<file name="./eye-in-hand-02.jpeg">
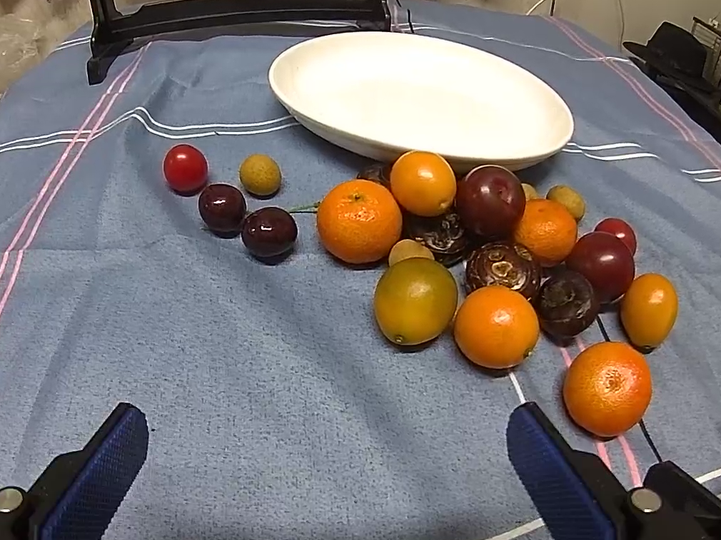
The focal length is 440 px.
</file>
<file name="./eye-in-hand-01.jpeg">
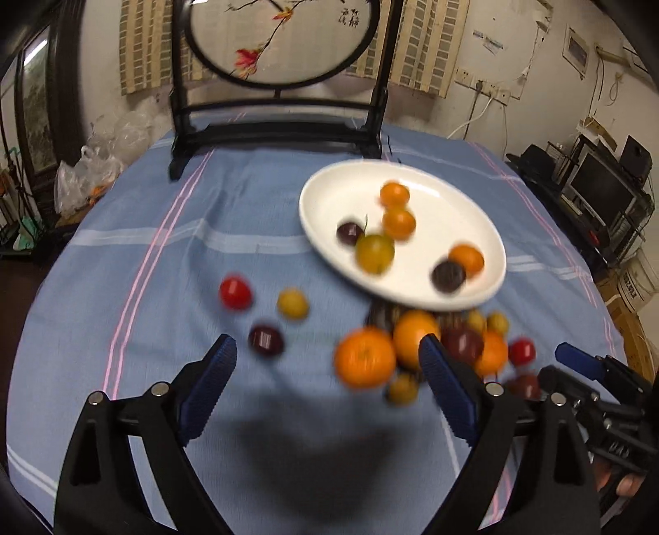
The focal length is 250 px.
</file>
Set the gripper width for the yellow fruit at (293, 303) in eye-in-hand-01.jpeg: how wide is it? about 26 millimetres
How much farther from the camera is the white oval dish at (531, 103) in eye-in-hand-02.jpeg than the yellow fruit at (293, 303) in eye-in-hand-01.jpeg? 148 millimetres
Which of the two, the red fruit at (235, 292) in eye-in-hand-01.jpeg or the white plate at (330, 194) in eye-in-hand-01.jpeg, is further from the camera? the white plate
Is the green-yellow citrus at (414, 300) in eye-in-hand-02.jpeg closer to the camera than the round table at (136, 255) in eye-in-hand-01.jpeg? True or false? true
